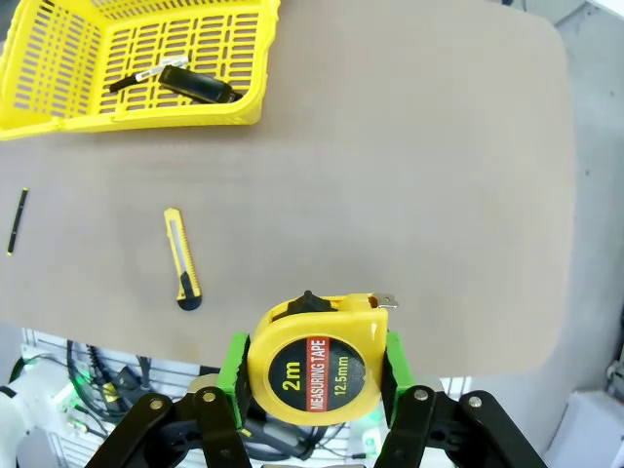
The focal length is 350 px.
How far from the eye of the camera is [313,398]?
12.5 centimetres

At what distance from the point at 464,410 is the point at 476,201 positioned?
423 mm

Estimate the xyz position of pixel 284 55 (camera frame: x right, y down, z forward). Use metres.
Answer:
(-0.039, -0.262, 0.443)

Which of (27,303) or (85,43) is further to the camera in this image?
(27,303)

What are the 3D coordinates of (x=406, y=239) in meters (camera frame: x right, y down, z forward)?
(0.125, -0.006, 0.465)

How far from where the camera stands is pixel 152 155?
46.5 cm

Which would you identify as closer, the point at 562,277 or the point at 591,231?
the point at 562,277

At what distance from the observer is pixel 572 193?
45.0 cm

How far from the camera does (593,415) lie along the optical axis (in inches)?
43.95

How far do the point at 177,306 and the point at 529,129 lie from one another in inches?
23.03

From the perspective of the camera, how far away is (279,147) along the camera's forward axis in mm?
458

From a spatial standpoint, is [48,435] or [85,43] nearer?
[85,43]

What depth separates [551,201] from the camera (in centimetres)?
45.2

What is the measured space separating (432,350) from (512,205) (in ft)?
0.790

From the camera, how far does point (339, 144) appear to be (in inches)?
17.91

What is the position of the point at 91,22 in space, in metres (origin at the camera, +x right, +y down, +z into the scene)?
(-0.345, -0.345, 0.396)

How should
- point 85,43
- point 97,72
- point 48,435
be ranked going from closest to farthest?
point 85,43 → point 97,72 → point 48,435

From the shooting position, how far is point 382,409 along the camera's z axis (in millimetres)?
624

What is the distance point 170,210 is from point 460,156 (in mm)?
408

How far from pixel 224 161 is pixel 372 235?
0.223m

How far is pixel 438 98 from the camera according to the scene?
443 millimetres

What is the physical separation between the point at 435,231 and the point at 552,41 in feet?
1.311

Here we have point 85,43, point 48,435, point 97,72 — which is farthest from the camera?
point 48,435
